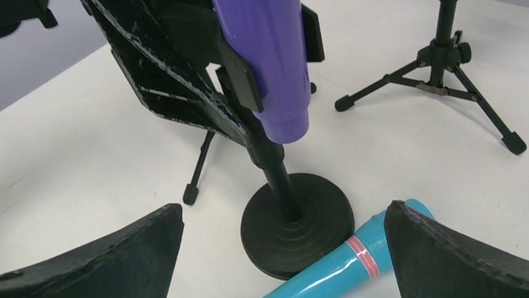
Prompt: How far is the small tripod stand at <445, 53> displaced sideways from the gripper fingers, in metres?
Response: Right: 0.159 m

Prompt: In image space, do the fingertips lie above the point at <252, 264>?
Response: Yes

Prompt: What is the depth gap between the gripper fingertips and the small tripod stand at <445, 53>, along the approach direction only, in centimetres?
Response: About 22.4 cm

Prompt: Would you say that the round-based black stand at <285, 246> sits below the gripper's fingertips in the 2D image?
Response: Yes

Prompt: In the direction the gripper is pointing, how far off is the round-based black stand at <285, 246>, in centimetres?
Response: About 6.6 cm

